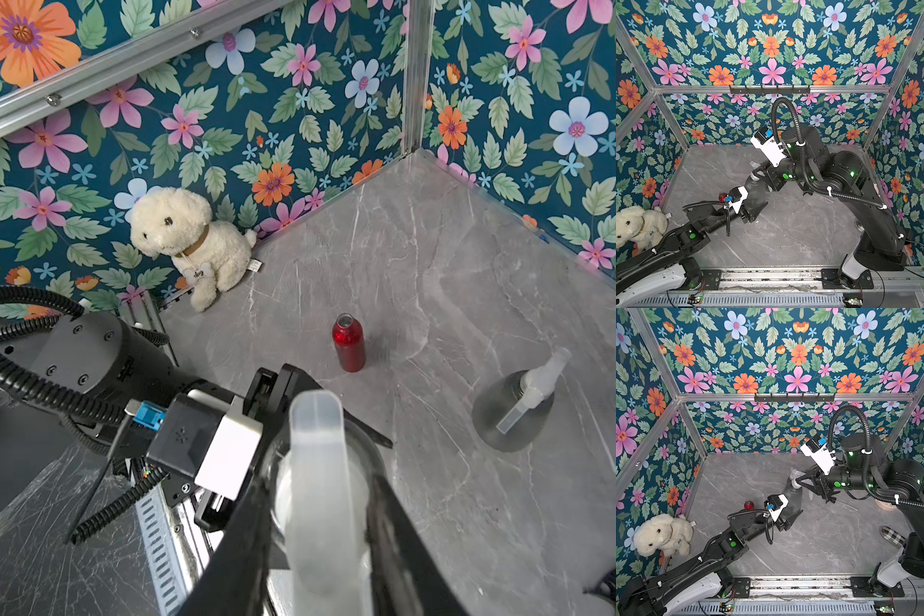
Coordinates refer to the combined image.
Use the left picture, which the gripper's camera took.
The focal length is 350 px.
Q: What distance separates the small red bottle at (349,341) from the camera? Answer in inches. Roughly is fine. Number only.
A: 20
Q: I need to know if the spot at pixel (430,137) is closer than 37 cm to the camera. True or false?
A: False.
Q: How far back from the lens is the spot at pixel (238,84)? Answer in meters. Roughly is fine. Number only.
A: 0.59
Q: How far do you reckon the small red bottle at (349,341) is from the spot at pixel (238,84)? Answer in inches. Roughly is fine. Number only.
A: 18
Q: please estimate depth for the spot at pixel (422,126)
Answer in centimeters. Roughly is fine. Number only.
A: 81
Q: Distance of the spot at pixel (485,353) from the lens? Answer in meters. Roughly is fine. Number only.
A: 0.57
